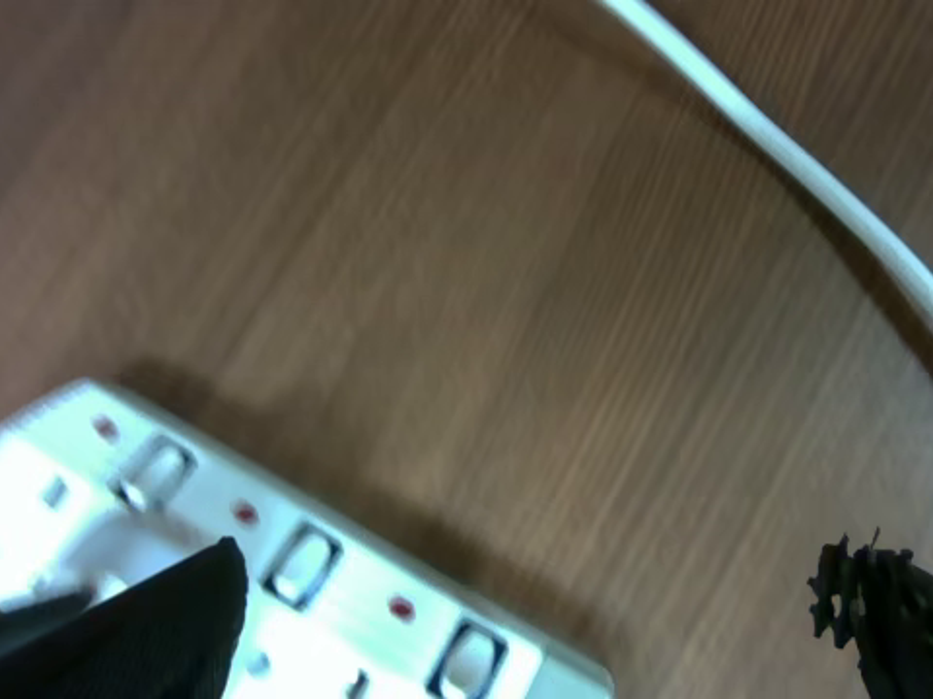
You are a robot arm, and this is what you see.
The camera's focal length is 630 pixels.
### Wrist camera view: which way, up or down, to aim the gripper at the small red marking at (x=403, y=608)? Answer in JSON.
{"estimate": "down"}

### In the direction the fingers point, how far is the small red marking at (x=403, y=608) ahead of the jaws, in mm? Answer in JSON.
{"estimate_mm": 55}

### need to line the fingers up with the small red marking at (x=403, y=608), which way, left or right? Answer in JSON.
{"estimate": "left"}

